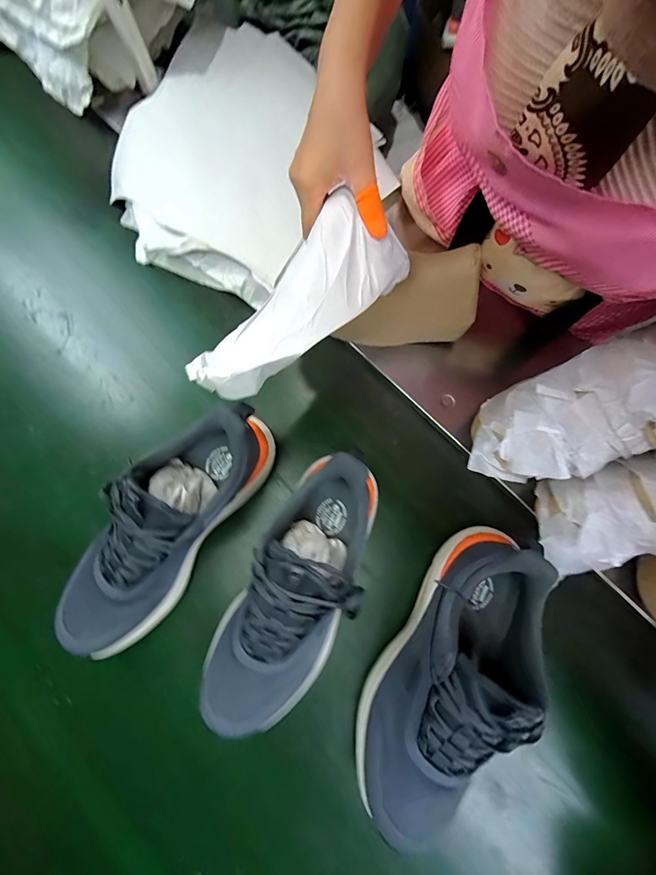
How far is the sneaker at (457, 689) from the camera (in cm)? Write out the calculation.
Edges: (539, 550), (380, 834)
Actual size across the view ≈ 32.9 cm
Size in pixels = √((539 − 380)² + (834 − 550)²) = 325 px
Focal length ≈ 360 px
Distance from the camera = focal length × actual size / size in pixels = 360 × 32.9 / 325 = 36.4 cm
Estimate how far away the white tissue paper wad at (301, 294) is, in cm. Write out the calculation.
Edges: (386, 221), (237, 399)
Actual size across the view ≈ 19.5 cm
Size in pixels = √((386 − 237)² + (399 − 221)²) = 232 px
Distance from the camera = focal length × actual size / size in pixels = 360 × 19.5 / 232 = 30.3 cm
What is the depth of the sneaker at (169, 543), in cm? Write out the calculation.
Edges: (245, 403), (67, 651)
Actual size across the view ≈ 34.4 cm
Size in pixels = √((245 − 67)² + (651 − 403)²) = 305 px
Distance from the camera = focal length × actual size / size in pixels = 360 × 34.4 / 305 = 40.6 cm
